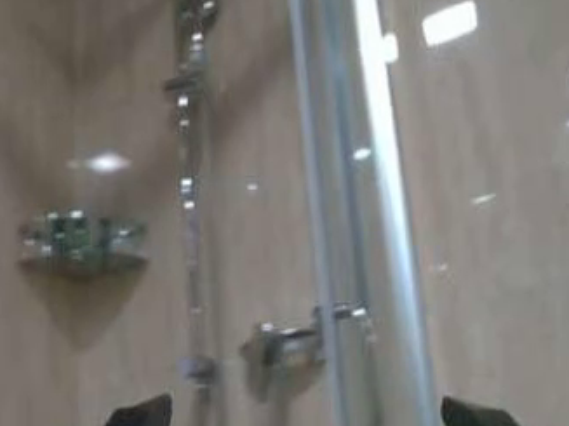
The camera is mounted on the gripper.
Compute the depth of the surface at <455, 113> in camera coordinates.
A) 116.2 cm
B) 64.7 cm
A) 116.2 cm
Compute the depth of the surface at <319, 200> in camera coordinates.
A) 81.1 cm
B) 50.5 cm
A) 81.1 cm
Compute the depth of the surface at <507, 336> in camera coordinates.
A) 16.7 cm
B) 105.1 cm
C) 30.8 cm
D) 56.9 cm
B) 105.1 cm
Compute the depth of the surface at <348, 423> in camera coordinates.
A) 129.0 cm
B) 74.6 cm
B) 74.6 cm
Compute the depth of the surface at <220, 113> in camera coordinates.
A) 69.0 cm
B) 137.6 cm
B) 137.6 cm
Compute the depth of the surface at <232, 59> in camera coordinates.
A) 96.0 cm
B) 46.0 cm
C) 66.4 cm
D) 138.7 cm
D) 138.7 cm
